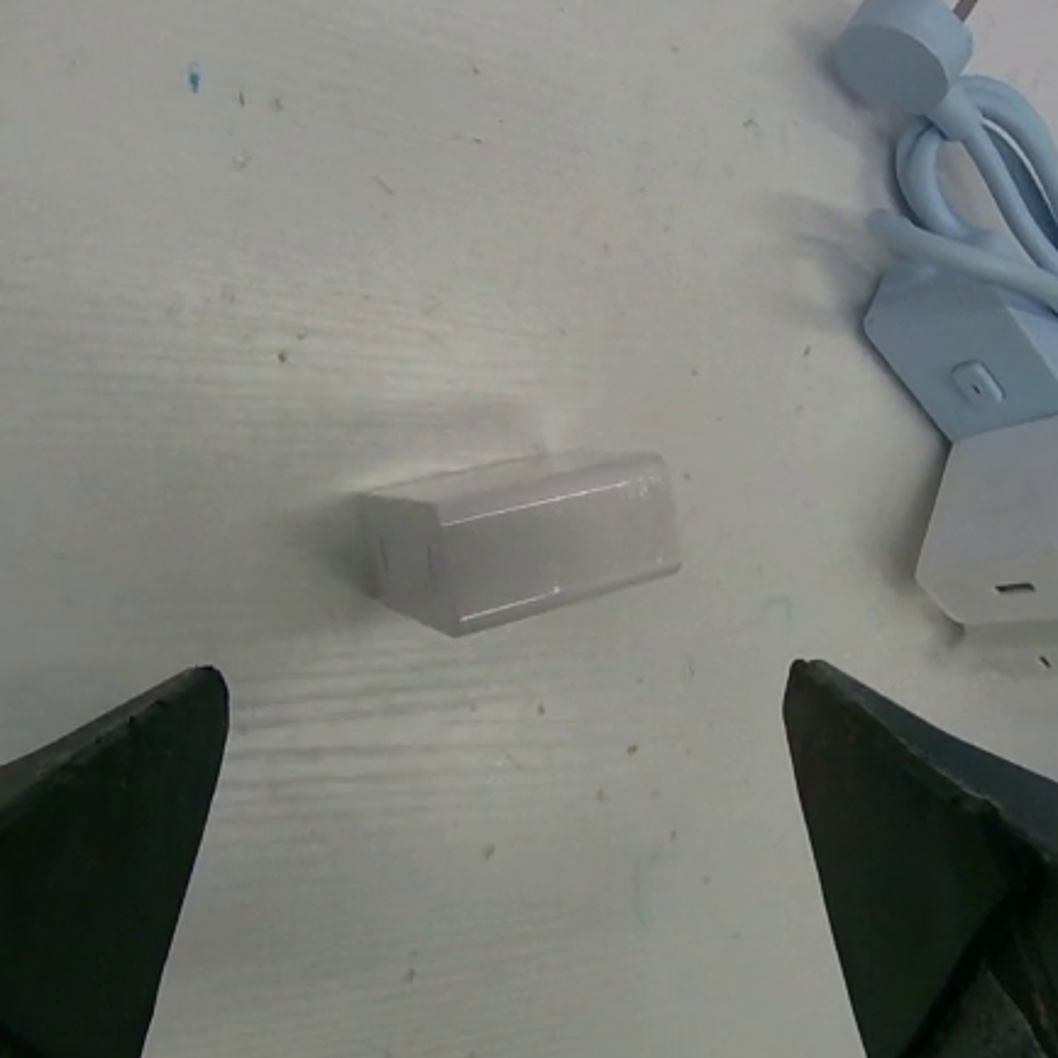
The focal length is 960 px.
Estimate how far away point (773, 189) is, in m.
0.289
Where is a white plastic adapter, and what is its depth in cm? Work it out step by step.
Pixel: (1029, 529)
Edge pixels: (1031, 423), (1031, 619)
Size in pixels = 619 − 423 = 196 px
Real size ≈ 6.1 cm
Depth = focal length × real size / size in pixels = 960 × 6.1 / 196 = 29.9 cm
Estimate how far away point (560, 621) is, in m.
0.261
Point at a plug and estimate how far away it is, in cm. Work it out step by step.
Pixel: (905, 45)
Edge pixels: (862, 5), (964, 68)
Size in pixels = √((964 − 862)² + (68 − 5)²) = 120 px
Real size ≈ 3.4 cm
Depth = focal length × real size / size in pixels = 960 × 3.4 / 120 = 27.2 cm
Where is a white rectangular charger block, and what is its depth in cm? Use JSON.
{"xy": [509, 541], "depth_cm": 19.3}
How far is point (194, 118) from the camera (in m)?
0.211
